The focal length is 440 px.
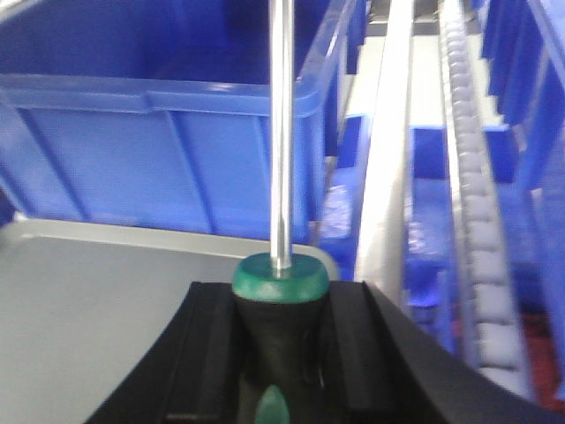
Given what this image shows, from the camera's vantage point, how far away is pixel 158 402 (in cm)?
7.2

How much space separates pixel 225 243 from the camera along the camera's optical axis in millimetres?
402

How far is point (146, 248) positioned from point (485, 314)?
30.4cm

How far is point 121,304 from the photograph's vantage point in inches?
15.01

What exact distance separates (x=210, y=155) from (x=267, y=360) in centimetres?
26.5

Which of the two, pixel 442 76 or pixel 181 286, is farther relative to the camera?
pixel 442 76

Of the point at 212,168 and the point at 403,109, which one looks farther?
the point at 403,109

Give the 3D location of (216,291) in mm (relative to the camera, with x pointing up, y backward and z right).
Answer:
(-23, -107, -16)

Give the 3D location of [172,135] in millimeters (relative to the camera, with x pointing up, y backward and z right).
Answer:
(48, -348, -85)

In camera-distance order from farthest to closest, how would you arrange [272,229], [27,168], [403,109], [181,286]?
[403,109] → [27,168] → [181,286] → [272,229]

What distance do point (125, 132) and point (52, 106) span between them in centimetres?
5.5

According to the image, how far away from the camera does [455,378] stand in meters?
0.073

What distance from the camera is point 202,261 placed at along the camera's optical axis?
1.326 feet

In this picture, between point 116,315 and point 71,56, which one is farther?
point 71,56

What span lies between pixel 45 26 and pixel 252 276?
1.692 ft

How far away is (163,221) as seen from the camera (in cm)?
43.0

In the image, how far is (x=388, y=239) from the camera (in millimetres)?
392

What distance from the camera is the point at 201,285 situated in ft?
0.365

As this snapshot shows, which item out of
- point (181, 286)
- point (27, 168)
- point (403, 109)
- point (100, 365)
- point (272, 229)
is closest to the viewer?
point (272, 229)

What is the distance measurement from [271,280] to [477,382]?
0.047m

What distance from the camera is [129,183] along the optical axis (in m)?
0.403

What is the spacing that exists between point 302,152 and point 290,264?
25.0 cm

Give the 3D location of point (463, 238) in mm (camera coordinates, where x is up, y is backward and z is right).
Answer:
(-40, -419, 174)
